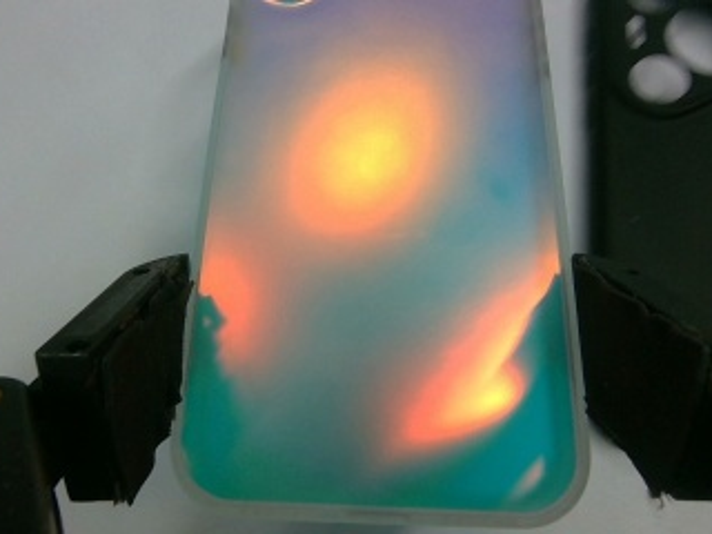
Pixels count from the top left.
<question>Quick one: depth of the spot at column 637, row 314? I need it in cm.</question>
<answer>Somewhere near 7.9 cm.</answer>
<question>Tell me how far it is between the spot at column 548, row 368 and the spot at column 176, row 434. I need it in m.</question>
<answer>approx 0.072 m</answer>
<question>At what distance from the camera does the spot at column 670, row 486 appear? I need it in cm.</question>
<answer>Close to 7.5 cm.</answer>
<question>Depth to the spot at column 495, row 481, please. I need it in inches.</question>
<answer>The depth is 3.4 in.</answer>
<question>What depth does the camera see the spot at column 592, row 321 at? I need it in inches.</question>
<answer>Approximately 3.6 in.</answer>
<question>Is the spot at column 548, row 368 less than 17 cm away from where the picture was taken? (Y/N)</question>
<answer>Y</answer>
